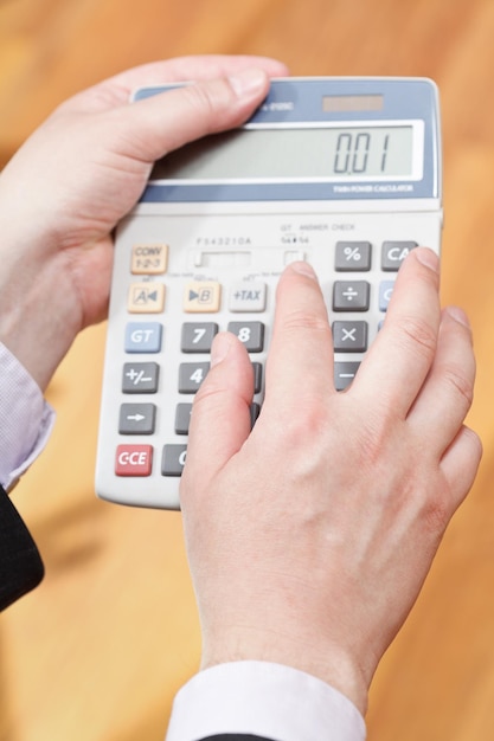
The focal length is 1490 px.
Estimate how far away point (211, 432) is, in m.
0.49
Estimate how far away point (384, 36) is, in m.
0.71
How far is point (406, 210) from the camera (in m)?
0.56
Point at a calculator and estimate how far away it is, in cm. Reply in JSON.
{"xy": [242, 247], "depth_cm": 57.0}
